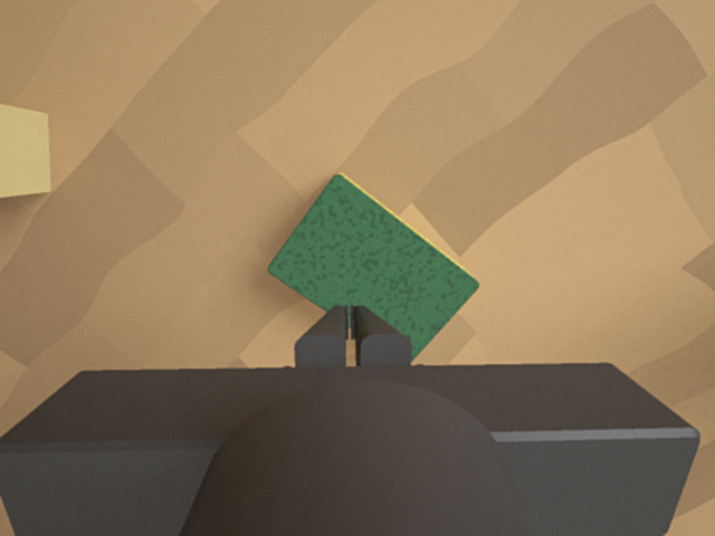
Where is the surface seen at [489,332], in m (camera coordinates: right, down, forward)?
(0.100, 0.048, 0.273)

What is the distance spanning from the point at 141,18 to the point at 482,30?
0.20 meters

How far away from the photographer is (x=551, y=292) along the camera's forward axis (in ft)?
0.87

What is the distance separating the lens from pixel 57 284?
0.837 ft

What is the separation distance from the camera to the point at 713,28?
8.55 inches

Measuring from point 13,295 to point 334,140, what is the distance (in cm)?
25.1

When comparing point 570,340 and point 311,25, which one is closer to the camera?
point 311,25

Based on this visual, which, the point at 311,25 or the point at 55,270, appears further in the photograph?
the point at 55,270

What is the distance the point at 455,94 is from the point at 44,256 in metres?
0.29

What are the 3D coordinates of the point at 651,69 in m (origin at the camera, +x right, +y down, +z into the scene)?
(0.181, -0.122, 0.223)

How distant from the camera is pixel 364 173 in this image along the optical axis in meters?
0.24

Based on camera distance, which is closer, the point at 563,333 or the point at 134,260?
the point at 134,260

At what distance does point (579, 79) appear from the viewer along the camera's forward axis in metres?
0.22

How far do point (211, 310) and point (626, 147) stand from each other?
302mm

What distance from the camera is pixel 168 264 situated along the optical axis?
252 mm

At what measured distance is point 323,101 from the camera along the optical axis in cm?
22.4

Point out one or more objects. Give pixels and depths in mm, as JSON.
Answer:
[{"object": "sponge", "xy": [372, 264], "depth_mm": 222}]

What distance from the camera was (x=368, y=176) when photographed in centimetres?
23.8
